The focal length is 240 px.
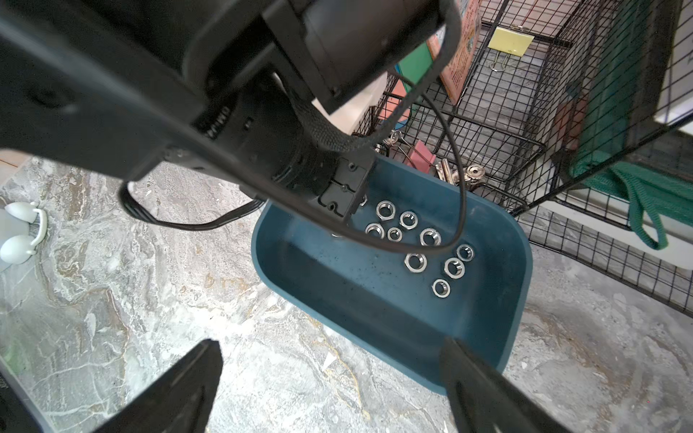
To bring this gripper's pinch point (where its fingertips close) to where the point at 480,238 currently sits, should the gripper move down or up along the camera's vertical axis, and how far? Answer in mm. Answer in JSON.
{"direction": "up", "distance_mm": 24}

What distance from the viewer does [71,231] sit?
34.4cm

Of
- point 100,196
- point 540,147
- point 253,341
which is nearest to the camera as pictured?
point 540,147

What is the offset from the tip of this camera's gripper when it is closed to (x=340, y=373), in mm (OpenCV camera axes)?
(7, 109, 164)

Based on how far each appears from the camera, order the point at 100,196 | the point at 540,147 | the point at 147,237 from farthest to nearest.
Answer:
the point at 100,196
the point at 147,237
the point at 540,147

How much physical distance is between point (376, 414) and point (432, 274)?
0.148 meters

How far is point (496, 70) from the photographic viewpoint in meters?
0.357

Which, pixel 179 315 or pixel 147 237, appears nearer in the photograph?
pixel 179 315

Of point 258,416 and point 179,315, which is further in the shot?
point 179,315

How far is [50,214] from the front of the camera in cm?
35.6

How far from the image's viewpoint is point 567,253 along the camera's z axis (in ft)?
0.863

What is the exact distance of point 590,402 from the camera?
233mm

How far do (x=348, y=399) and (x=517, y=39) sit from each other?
1.595ft

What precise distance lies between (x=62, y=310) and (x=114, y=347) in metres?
0.094

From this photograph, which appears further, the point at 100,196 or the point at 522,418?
the point at 100,196

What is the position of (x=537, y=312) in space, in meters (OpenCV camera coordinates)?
(0.220, 0.099, 0.260)

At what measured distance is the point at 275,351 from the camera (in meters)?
0.272

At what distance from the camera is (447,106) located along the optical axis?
348 millimetres

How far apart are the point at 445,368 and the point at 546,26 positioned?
0.488 meters

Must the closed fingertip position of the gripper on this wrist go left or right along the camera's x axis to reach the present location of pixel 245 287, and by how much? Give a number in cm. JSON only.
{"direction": "left", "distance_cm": 10.8}

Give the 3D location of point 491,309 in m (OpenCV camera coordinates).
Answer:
(0.158, 0.089, 0.242)

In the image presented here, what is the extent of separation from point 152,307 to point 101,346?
0.227 ft

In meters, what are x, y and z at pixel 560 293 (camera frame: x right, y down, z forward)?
(0.248, 0.081, 0.263)

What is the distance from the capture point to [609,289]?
260 millimetres

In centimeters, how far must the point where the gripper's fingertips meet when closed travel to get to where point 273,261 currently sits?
18.8

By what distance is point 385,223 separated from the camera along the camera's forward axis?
302 millimetres

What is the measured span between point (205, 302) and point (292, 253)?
0.391 feet
